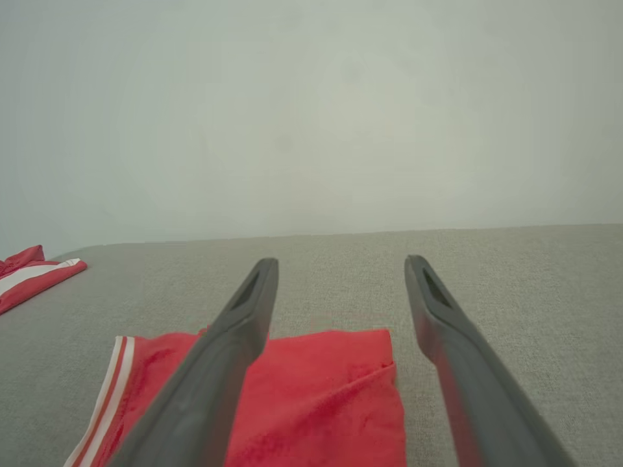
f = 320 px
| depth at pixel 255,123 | 24.3 in |
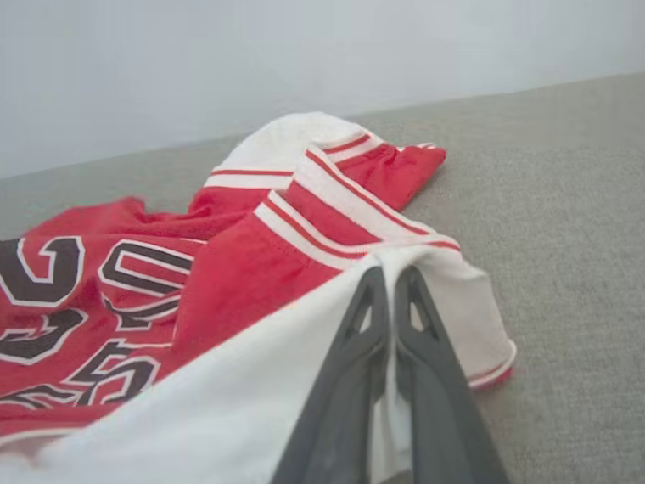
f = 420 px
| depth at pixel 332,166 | 8.8 in |
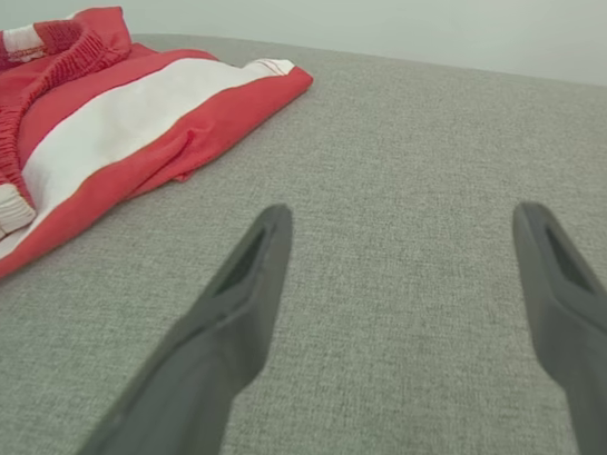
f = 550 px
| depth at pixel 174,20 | 24.1 in |
